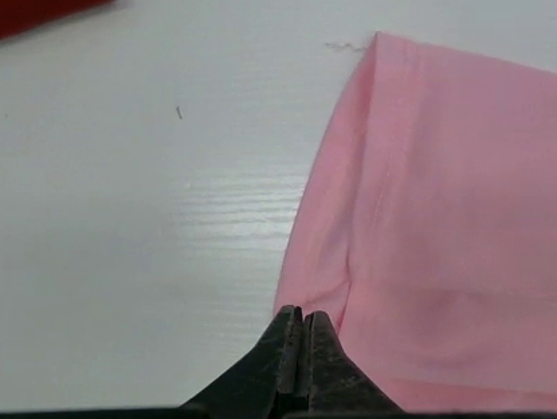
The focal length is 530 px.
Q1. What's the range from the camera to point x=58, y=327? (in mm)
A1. The camera is 277 mm from point x=58, y=327.

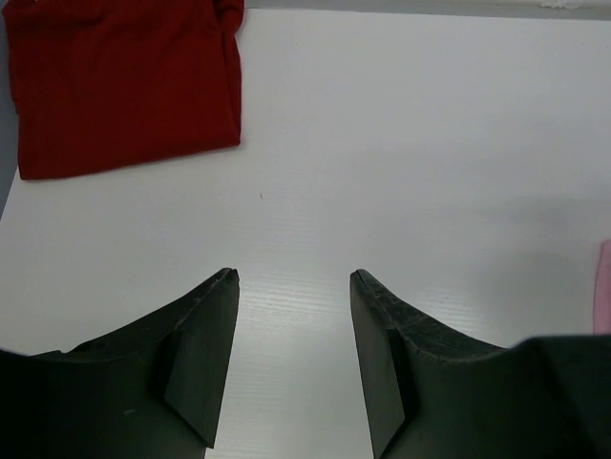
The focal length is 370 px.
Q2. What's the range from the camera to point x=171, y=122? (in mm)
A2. The camera is 391 mm from point x=171, y=122.

